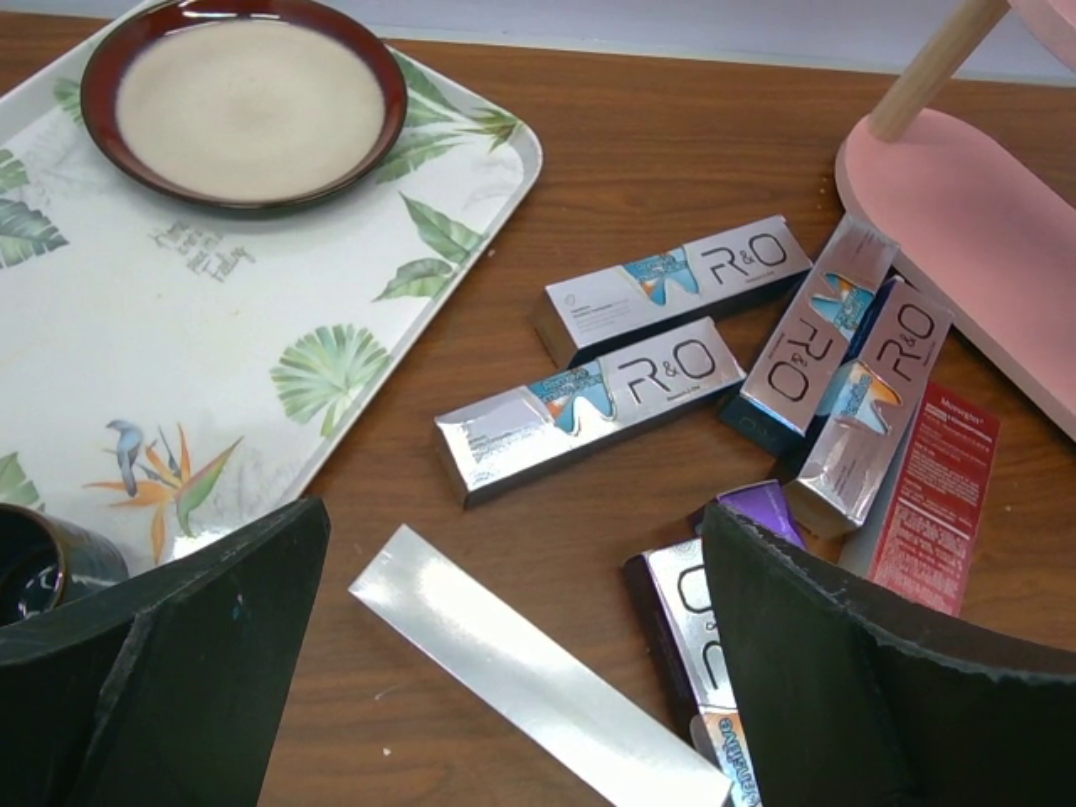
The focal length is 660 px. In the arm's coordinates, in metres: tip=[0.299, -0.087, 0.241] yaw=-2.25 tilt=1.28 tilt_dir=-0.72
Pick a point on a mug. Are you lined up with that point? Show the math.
Mug: at (21, 572)
Where the gripper would land if lowered straight down: (468, 618)
Offset right in the image ≈ -0.209 m
Offset up in the image ≈ 0.019 m
Image right, in the arm's axes = (cos(yaw), sin(yaw)) = (cos(-2.25), sin(-2.25)) = (-0.628, -0.778)
Image up, in the arm's axes = (-sin(yaw), cos(yaw)) = (0.778, -0.628)
Move = offset right * image right + offset up * image up = -0.209 * (-0.628, -0.778) + 0.019 * (0.778, -0.628) = (0.146, 0.151) m
Goal = tip + move = (0.299, -0.087) + (0.146, 0.151) = (0.445, 0.064) m
Distance to move = sqrt(0.146^2 + 0.151^2) = 0.210 m
Lined up (within 0.02 m)? 0.210 >= 0.02, so no
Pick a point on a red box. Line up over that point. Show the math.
Red box: at (933, 505)
Where the gripper would land if lowered straight down: (468, 618)
Offset right in the image ≈ 0.276 m
Offset up in the image ≈ 0.072 m
Image right, in the arm's axes = (cos(yaw), sin(yaw)) = (cos(-2.25), sin(-2.25)) = (-0.628, -0.778)
Image up, in the arm's axes = (-sin(yaw), cos(yaw)) = (0.778, -0.628)
Move = offset right * image right + offset up * image up = 0.276 * (-0.628, -0.778) + 0.072 * (0.778, -0.628) = (-0.117, -0.260) m
Goal = tip + move = (0.299, -0.087) + (-0.117, -0.260) = (0.182, -0.347) m
Distance to move = sqrt((-0.117)^2 + (-0.260)^2) = 0.285 m
Already lined up (within 0.02 m)? 0.285 >= 0.02, so no
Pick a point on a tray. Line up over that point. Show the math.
Tray: at (202, 353)
Where the gripper would land if lowered straight down: (468, 618)
Offset right in the image ≈ -0.160 m
Offset up in the image ≈ 0.149 m
Image right, in the arm's axes = (cos(yaw), sin(yaw)) = (cos(-2.25), sin(-2.25)) = (-0.628, -0.778)
Image up, in the arm's axes = (-sin(yaw), cos(yaw)) = (0.778, -0.628)
Move = offset right * image right + offset up * image up = -0.160 * (-0.628, -0.778) + 0.149 * (0.778, -0.628) = (0.216, 0.031) m
Goal = tip + move = (0.299, -0.087) + (0.216, 0.031) = (0.515, -0.056) m
Distance to move = sqrt(0.216^2 + 0.031^2) = 0.218 m
Already lined up (within 0.02 m)? 0.218 >= 0.02, so no
